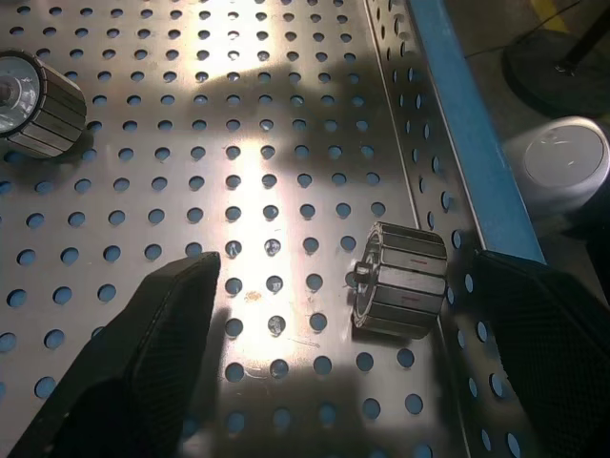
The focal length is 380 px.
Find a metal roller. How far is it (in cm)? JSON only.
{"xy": [398, 276], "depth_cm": 11.1}
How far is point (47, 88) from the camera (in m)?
0.134
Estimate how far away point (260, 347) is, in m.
0.131
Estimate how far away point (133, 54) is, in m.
0.183
